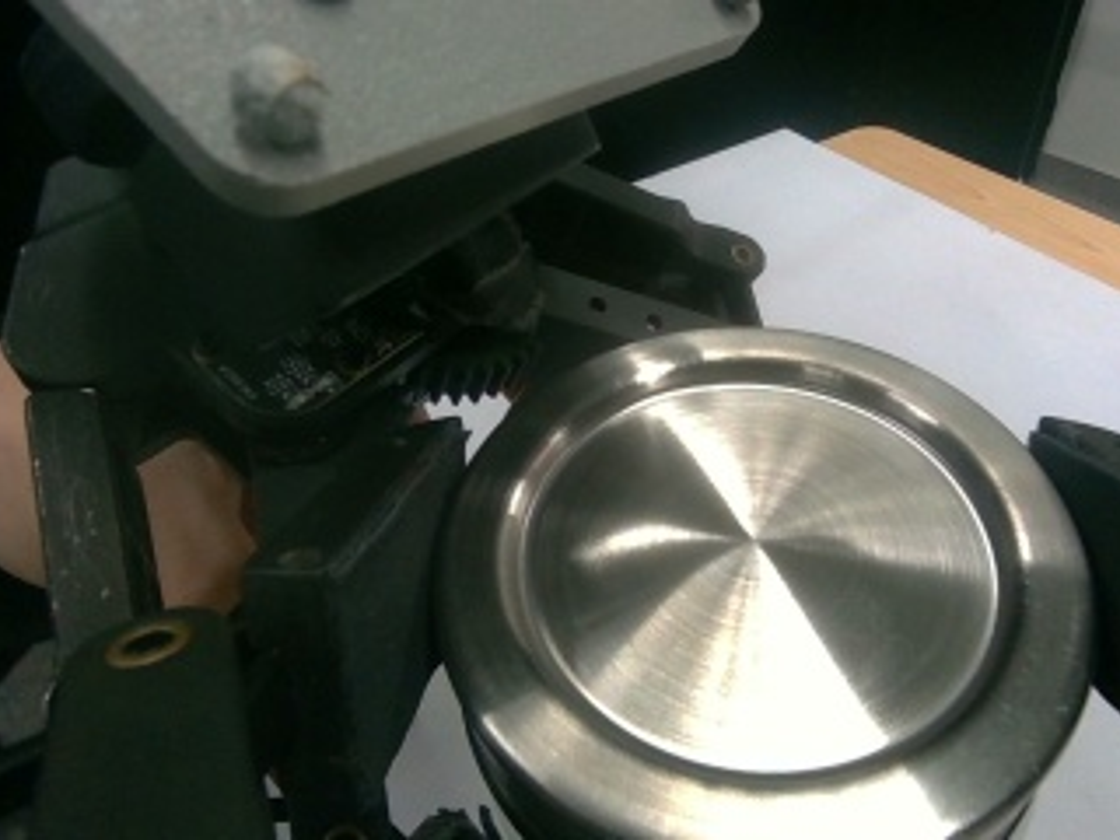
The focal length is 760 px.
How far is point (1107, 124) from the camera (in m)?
1.70
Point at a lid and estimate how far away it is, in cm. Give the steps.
Pixel: (764, 596)
Edge pixels: (442, 582), (1086, 582)
Apparent span = 1086 − 442 = 644 px
Real span ≈ 6.5 cm
Depth = focal length × real span / apparent span = 760 × 6.5 / 644 = 7.7 cm
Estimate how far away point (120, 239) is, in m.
0.09
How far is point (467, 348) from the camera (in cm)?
11.3
